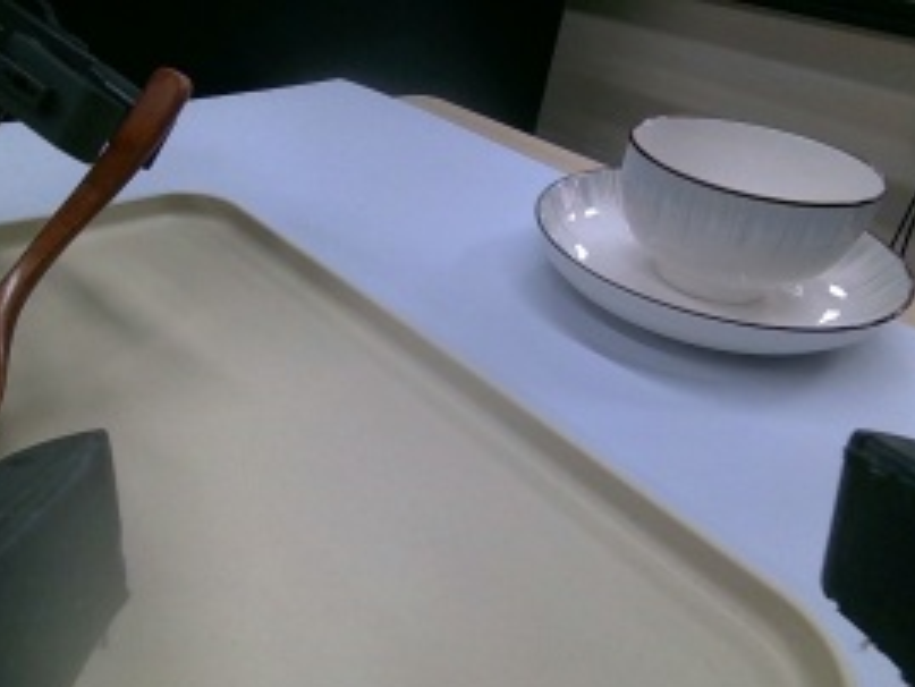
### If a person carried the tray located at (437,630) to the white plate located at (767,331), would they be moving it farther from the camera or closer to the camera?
Farther

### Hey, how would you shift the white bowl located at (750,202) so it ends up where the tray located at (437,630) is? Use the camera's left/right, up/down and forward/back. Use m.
Left: 0.131 m / down: 0.145 m / back: 0.094 m

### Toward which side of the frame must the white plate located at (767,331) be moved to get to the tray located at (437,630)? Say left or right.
Left

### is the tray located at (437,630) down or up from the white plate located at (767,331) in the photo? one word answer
Down

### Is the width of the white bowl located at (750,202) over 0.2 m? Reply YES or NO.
NO

